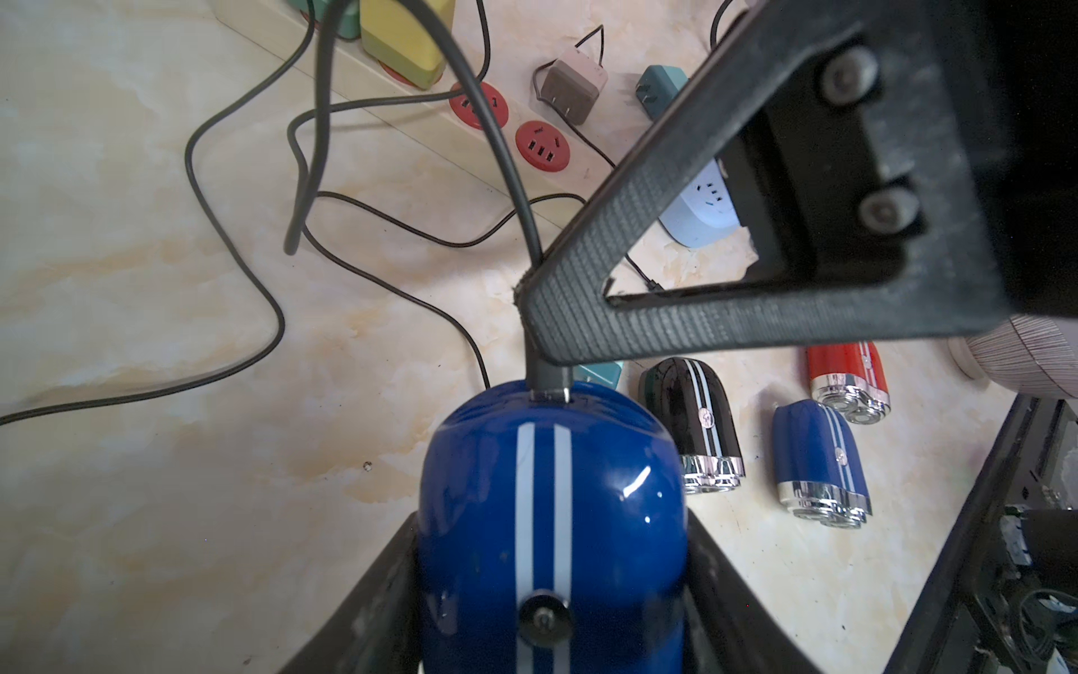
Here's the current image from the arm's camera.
Operator: If the plug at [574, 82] were moved halfway toward the power strip, would it then be left of the power strip in the camera's view?
Robot: No
Operator: In a copy of this image mirrored top-to-bottom, is the plug to the left or right of the power strip?
Robot: Right
